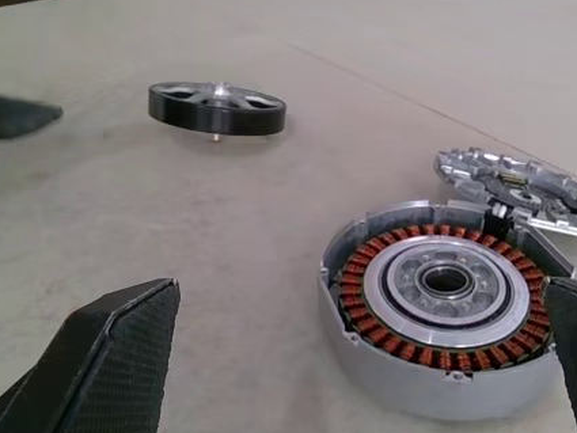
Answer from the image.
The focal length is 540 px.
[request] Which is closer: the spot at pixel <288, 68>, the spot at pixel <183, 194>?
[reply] the spot at pixel <183, 194>
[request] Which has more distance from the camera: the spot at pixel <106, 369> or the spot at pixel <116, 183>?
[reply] the spot at pixel <116, 183>
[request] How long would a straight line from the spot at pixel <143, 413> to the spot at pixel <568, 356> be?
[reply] 7.1 centimeters
